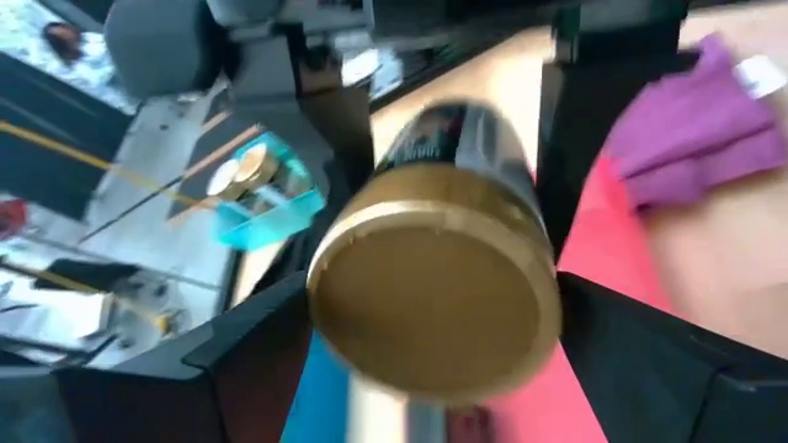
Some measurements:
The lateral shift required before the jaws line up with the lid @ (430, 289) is 0.003 m to the left.
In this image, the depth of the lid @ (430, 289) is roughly 0.085 m.
